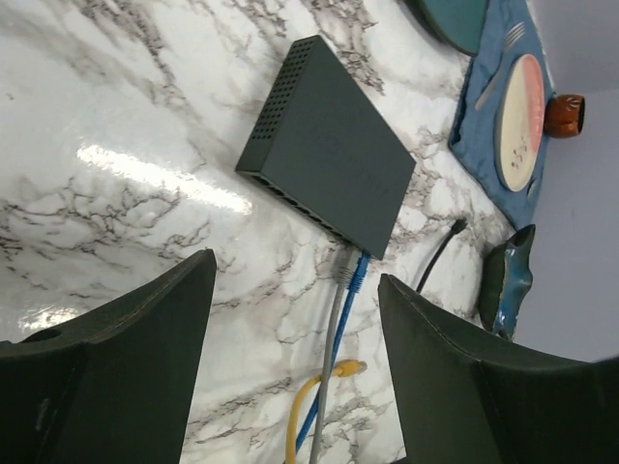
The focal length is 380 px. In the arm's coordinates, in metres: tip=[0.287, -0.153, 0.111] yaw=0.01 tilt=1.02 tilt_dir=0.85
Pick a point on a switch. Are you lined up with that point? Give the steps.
Switch: at (329, 145)
Where the gripper would land if lowered vertically: (172, 247)
Offset right in the picture ~ 0.104 m
Offset up in the picture ~ 0.059 m
Picture right, in the arm's axes = (cos(yaw), sin(yaw)) = (cos(0.01), sin(0.01)) = (1.000, 0.010)
Picture up, in the arm's axes = (-sin(yaw), cos(yaw)) = (-0.010, 1.000)
Move = offset right * picture right + offset up * picture up = 0.104 * (1.000, 0.010) + 0.059 * (-0.010, 1.000) = (0.103, 0.060) m
Target = tip + move = (0.287, -0.153) + (0.103, 0.060) = (0.390, -0.093) m
Length of the move = sqrt(0.103**2 + 0.060**2) = 0.119 m
Lined up (within 0.02 m)? 0.119 >= 0.02, so no
